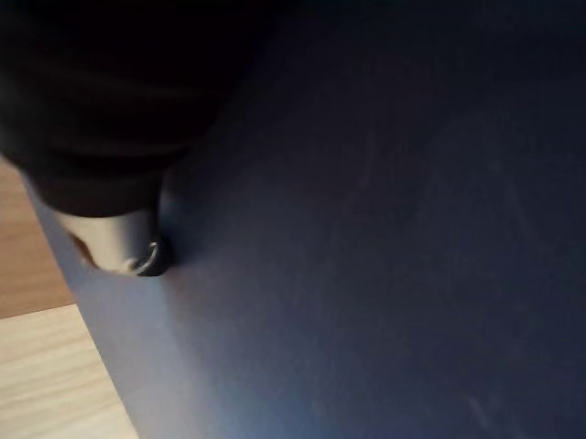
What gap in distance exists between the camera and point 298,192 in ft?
0.194

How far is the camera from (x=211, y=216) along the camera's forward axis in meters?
0.077

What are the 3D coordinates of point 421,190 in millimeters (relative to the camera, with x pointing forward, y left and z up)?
(46, -23, 7)

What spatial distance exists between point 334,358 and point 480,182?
46 millimetres

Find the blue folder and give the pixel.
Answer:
(385, 230)

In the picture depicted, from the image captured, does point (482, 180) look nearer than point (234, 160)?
Yes

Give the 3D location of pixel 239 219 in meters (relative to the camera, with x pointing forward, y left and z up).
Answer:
(0.071, 0.010, 0.003)

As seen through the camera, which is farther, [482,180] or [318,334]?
[318,334]

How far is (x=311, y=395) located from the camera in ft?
0.238

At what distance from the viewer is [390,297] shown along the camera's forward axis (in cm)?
5.4

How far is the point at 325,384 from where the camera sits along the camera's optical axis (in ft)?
0.226

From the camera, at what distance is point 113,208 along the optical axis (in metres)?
0.068

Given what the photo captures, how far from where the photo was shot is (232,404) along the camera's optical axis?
9.8 centimetres

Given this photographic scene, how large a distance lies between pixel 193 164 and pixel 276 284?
0.038m

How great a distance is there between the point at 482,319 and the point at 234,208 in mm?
54

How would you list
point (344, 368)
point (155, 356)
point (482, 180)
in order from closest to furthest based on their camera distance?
point (482, 180) < point (344, 368) < point (155, 356)

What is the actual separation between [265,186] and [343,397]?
52 mm

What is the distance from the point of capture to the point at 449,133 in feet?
0.137
